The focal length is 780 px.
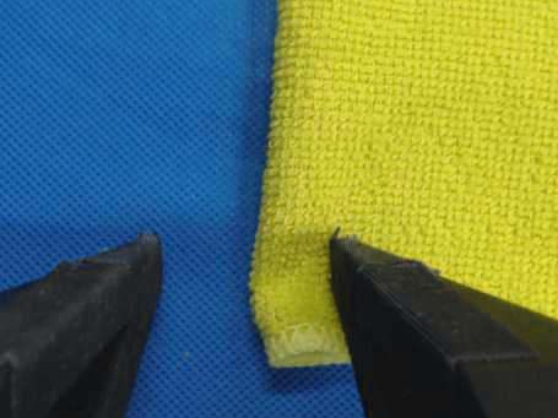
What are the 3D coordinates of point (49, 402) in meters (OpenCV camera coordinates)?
(-0.029, 0.025, 0.098)

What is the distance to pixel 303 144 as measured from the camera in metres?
0.17

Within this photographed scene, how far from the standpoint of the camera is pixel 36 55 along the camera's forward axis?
0.18 meters

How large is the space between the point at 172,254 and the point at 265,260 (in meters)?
0.02

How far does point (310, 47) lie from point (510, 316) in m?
0.09

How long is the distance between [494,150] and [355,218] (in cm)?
3.6

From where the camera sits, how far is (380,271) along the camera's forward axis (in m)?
0.14

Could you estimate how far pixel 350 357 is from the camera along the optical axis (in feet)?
0.54

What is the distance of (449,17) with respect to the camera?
0.605 feet

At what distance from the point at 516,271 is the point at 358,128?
0.05 meters

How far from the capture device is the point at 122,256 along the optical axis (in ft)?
0.46

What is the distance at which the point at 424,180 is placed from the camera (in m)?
0.18

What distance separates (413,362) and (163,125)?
0.09 metres

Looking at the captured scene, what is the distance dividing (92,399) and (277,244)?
0.186 feet

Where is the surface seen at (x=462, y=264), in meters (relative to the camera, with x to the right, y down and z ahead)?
(0.041, 0.012, 0.175)

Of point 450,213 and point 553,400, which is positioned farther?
point 450,213

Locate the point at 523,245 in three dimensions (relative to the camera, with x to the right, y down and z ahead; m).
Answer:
(0.054, 0.008, 0.177)

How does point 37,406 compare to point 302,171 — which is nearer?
point 37,406

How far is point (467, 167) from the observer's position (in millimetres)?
178

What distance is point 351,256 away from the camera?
5.82 inches
